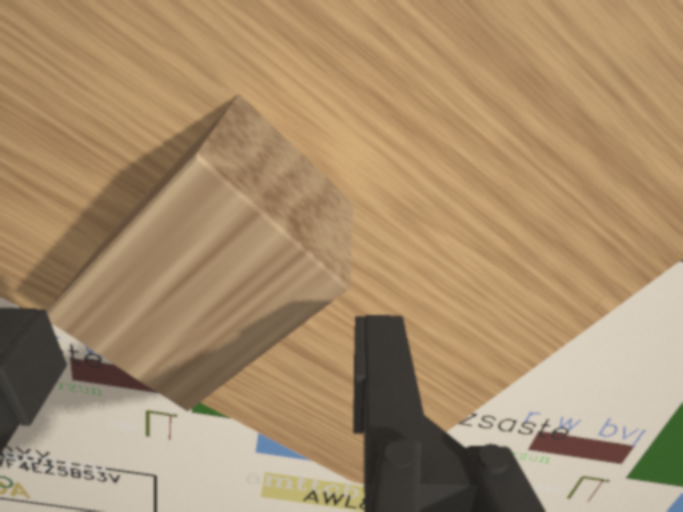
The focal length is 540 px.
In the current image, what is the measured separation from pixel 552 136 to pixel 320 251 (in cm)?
8.5

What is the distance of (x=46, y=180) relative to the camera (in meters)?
0.182

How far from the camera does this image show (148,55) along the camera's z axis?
0.159 metres

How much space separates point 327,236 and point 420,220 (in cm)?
4.9

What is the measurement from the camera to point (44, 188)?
0.602 feet

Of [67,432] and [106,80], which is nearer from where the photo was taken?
[106,80]

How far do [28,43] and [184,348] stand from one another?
101mm

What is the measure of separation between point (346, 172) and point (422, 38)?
0.154ft

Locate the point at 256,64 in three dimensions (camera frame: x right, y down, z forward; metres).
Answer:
(-0.025, -0.057, 0.159)

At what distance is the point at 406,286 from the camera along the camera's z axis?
0.200 meters

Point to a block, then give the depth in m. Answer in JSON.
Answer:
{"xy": [214, 262], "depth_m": 0.136}

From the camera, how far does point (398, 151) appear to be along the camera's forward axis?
17.2cm

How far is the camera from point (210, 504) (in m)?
0.276

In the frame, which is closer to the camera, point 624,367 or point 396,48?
point 396,48

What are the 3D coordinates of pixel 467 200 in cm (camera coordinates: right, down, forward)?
(4.2, -1.9, 18.0)

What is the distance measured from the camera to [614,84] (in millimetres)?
159

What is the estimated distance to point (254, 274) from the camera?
13.7 cm

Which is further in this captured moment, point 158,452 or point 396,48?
point 158,452
